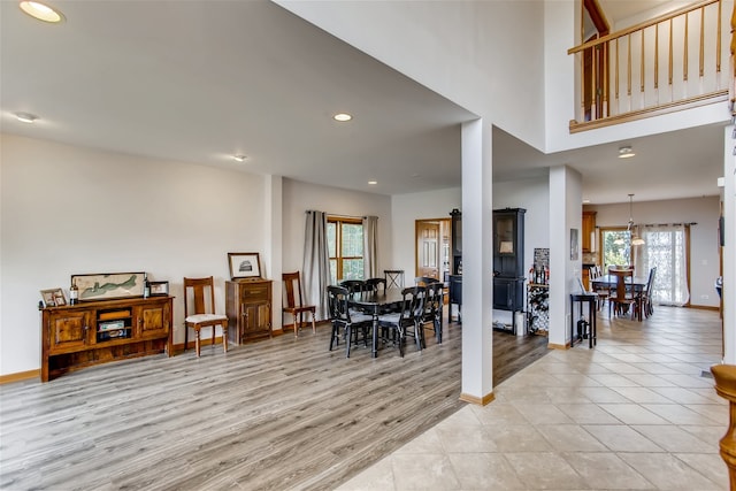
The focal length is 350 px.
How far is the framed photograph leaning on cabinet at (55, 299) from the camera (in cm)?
395.7
